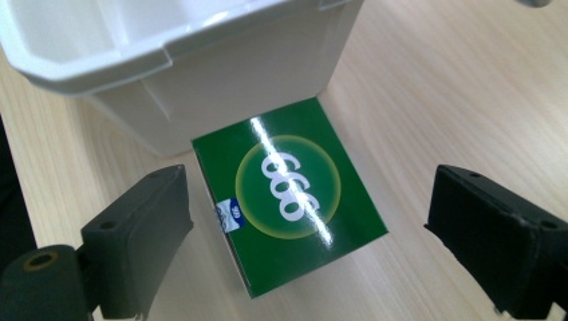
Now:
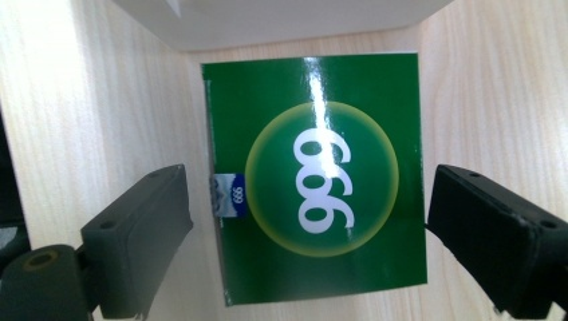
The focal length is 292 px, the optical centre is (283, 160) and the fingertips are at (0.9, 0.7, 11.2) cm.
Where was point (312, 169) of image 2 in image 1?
[278, 179]
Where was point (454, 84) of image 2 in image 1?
[369, 119]
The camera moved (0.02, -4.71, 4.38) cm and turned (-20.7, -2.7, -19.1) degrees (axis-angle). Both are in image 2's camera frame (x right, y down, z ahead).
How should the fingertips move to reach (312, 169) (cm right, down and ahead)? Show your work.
In image 1: (278, 179)
Lens distortion: small
Without the rotation = (278, 179) rotated by (20.7, 2.7, 19.1) degrees = (304, 72)
Shift in y = 72 - 169 = -97 px
Pixels from centre = 72 - 160 = -88 px
Depth = (focal length * move down - pixels from centre * move ahead) / shift = (292 * (-4.71) - (-88) * 4.38) / (-97) = (-1375.32 - (-385.44)) / (-97) = -989.88 / (-97) = 10.2 cm
Right of the camera = (x - centre x) * depth / focal length = (312 - 283) * 10.2 / 292 = 1.0 cm
Down from the camera = (y - centre y) * depth / focal length = (169 - 160) * 10.2 / 292 = 0.3 cm
Offset = (right, down, depth) - fingertips = (1.0, 0.3, 10.2) - (0.9, 0.7, 11.2) = (0.1, -0.4, -1.0) cm
Is that point where the fingertips would close? yes
